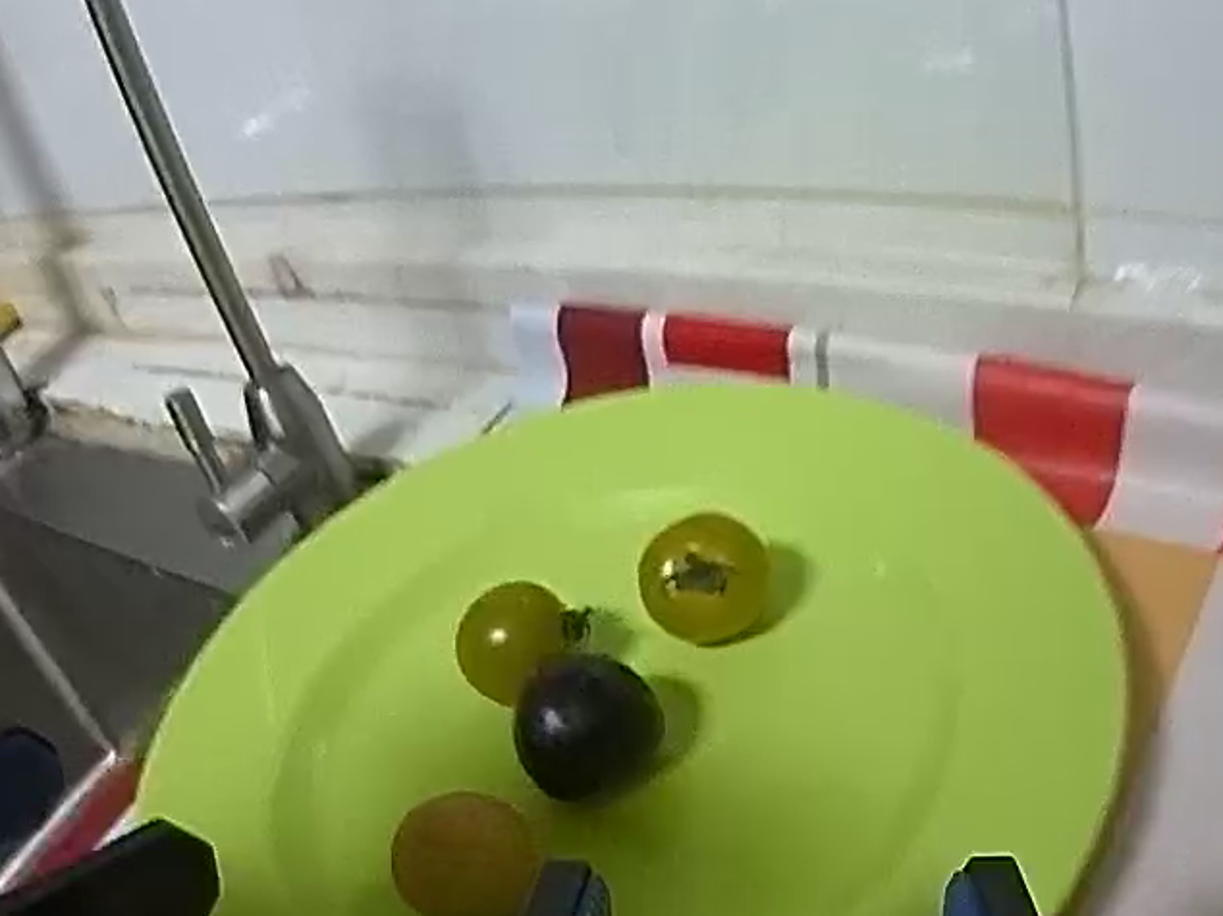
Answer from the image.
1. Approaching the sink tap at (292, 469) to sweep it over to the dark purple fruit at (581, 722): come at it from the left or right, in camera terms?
left
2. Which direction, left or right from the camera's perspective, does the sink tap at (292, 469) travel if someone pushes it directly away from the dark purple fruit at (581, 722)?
left
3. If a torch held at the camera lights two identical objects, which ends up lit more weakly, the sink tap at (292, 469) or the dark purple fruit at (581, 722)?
the sink tap
